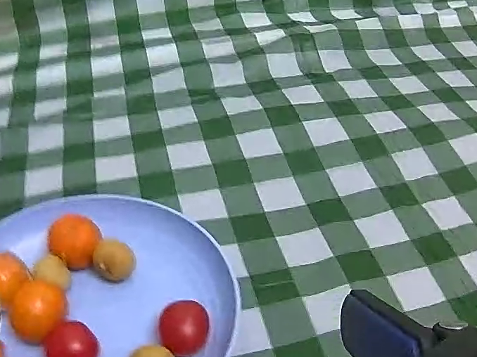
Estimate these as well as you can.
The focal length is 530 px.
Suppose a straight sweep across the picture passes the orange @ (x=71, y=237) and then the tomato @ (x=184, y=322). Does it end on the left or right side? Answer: right
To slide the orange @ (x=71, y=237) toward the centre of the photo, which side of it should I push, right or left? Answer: left
